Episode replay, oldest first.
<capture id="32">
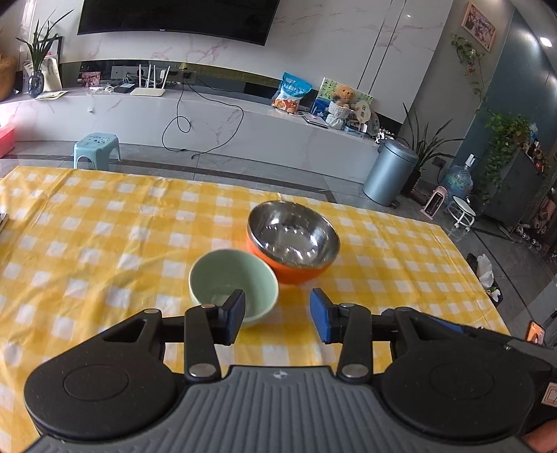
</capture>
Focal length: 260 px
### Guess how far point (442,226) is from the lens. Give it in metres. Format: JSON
{"answer_m": 1.73}

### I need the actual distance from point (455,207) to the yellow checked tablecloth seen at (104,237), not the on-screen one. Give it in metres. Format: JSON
{"answer_m": 2.32}

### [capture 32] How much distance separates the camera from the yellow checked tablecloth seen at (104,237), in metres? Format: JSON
{"answer_m": 0.31}

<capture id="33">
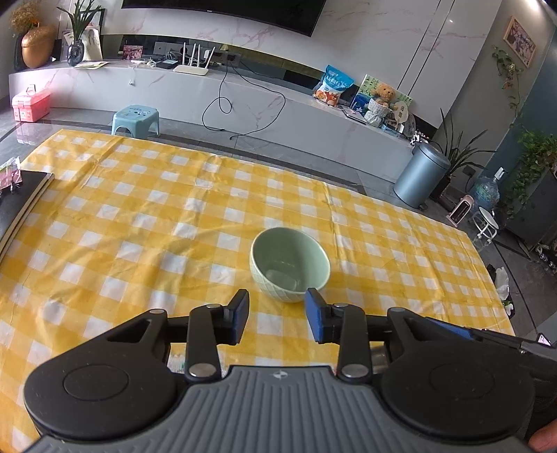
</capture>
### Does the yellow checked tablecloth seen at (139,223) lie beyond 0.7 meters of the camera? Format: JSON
{"answer": false}

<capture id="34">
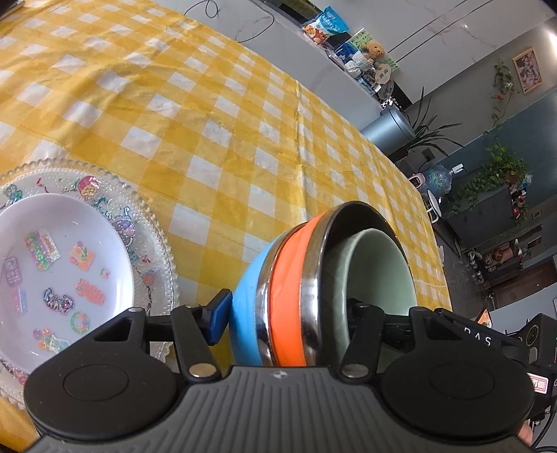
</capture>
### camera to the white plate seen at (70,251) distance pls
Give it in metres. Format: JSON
{"answer_m": 0.11}

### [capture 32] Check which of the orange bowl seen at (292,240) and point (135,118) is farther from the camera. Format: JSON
{"answer": "point (135,118)"}

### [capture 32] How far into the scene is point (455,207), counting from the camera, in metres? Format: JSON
{"answer_m": 1.83}

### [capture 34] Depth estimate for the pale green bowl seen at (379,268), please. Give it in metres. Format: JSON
{"answer_m": 0.16}

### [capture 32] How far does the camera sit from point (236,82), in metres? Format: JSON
{"answer_m": 1.42}

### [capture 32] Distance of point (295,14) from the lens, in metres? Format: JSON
{"answer_m": 1.13}

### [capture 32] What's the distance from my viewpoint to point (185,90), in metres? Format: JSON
{"answer_m": 1.31}

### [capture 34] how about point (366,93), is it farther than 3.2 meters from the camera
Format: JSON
{"answer": false}

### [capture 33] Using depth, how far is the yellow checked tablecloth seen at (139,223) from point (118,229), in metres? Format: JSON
{"answer_m": 0.03}

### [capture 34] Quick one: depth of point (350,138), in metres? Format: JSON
{"answer_m": 0.49}

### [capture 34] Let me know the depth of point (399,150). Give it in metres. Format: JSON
{"answer_m": 1.73}

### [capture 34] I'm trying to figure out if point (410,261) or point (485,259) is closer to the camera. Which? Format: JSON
{"answer": "point (410,261)"}

